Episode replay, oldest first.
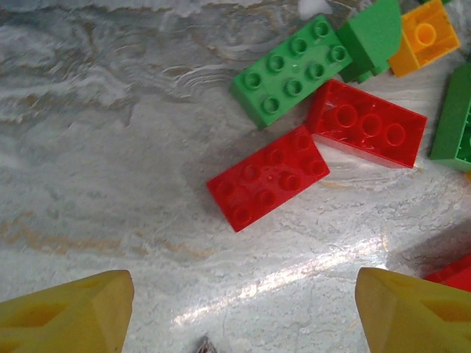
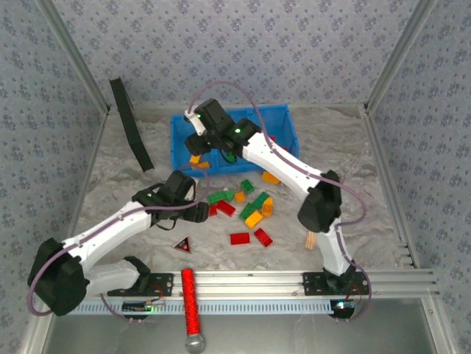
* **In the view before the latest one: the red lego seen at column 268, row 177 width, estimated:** 3.1 cm.
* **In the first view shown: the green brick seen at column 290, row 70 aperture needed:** 3.1 cm.
